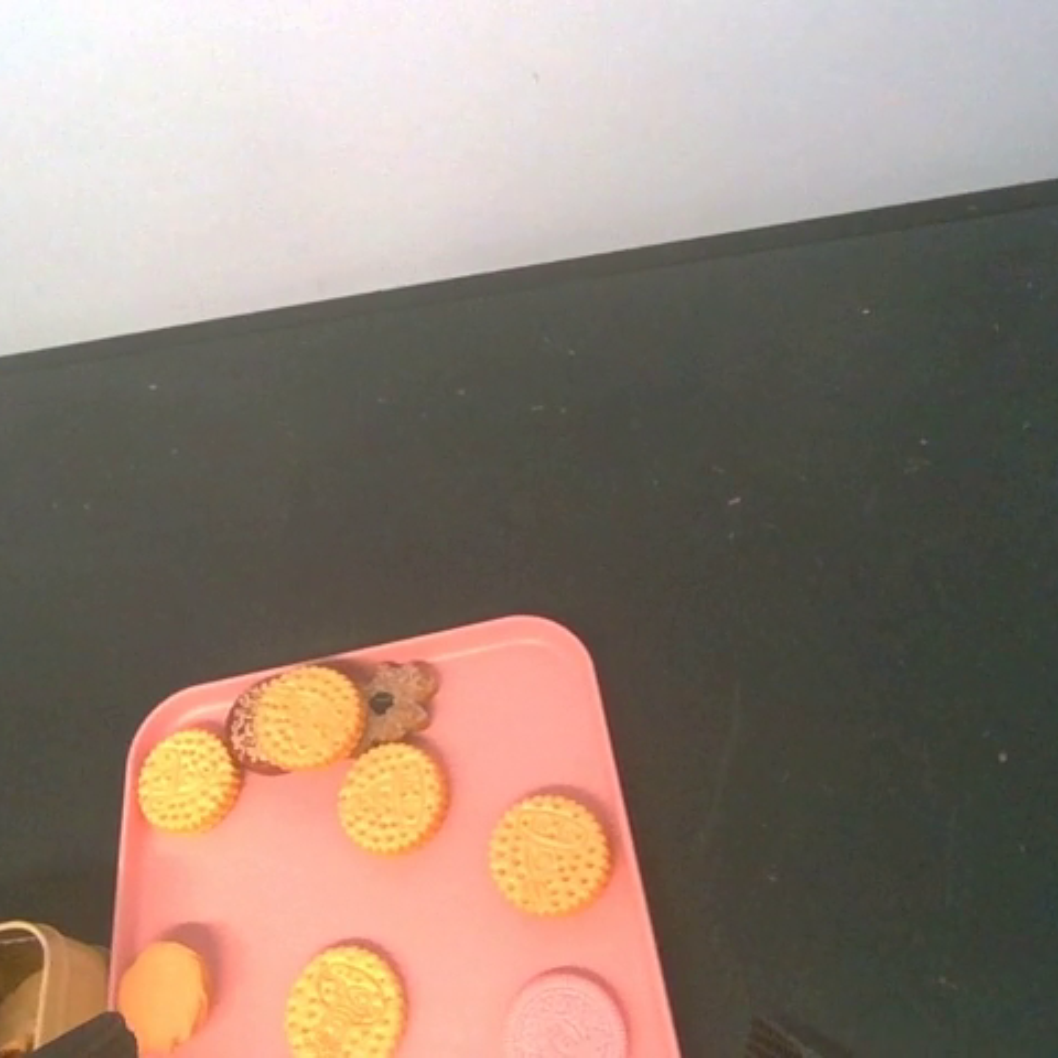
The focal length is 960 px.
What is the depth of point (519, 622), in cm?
42.9
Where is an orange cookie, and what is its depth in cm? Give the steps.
Location: (547, 836)
Endpoints: (490, 856), (609, 856)
Size in the image = 609 - 490 = 119 px
Real size ≈ 4.6 cm
Distance from the camera = focal length * real size / size in the image = 960 * 4.6 / 119 = 37.1 cm
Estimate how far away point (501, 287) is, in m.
0.57
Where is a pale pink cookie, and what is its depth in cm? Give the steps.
Location: (567, 1015)
Endpoints: (510, 1013), (620, 1013)
Size in the image = 620 - 510 = 110 px
Real size ≈ 3.9 cm
Distance from the camera = focal length * real size / size in the image = 960 * 3.9 / 110 = 34.0 cm
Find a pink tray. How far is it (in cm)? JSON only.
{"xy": [261, 891], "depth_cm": 40.1}
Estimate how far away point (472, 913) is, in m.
0.37
